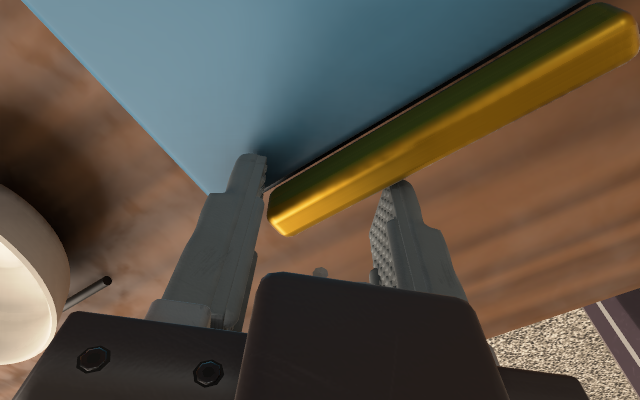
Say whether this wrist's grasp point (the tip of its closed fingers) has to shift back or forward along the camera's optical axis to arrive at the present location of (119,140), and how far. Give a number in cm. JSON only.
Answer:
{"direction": "forward", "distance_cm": 6.1}

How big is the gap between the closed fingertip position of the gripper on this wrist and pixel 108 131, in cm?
13.3

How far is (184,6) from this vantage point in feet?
0.41

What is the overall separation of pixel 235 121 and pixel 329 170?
0.126ft

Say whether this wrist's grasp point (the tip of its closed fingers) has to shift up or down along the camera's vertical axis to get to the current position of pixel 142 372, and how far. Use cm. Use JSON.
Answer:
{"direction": "down", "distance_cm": 2.8}

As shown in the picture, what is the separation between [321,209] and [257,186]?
2.8cm

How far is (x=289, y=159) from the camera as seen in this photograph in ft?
0.50

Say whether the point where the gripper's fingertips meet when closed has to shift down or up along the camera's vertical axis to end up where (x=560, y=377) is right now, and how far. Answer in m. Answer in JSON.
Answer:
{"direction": "down", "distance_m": 0.035}

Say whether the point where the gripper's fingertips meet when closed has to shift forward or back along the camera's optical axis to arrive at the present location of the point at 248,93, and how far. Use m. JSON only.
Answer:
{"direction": "back", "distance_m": 0.019}

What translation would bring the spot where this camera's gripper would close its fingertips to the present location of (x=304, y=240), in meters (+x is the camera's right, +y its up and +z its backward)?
(-0.010, -0.026, -0.091)

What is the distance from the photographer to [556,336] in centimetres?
143.9

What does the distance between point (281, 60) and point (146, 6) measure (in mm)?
45

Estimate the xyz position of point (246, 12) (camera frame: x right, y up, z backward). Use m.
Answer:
(-0.023, 0.058, -0.125)

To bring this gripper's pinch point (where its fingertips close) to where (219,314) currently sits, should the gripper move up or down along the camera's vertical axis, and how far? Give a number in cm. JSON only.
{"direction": "down", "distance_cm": 2.6}

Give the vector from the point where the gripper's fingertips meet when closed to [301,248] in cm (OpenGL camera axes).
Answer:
(-1.2, -3.2, -9.4)

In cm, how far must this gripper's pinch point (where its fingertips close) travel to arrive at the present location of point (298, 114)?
3.4

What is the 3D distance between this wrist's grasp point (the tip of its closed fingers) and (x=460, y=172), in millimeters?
96

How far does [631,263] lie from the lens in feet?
0.80

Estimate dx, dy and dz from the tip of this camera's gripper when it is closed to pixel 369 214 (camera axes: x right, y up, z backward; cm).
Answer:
(2.8, -1.0, -7.7)

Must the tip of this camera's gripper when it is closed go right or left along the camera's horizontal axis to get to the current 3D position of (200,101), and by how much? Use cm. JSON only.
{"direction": "left", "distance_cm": 4.3}
